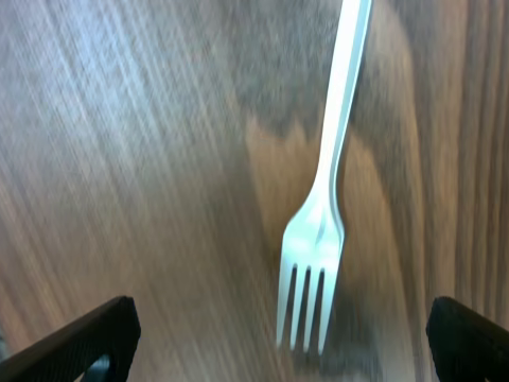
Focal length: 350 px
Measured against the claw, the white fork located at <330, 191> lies right.
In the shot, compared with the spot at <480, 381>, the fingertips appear higher.
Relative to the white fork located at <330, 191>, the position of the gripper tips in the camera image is lower.
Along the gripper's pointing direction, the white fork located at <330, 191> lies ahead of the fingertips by 6 cm.
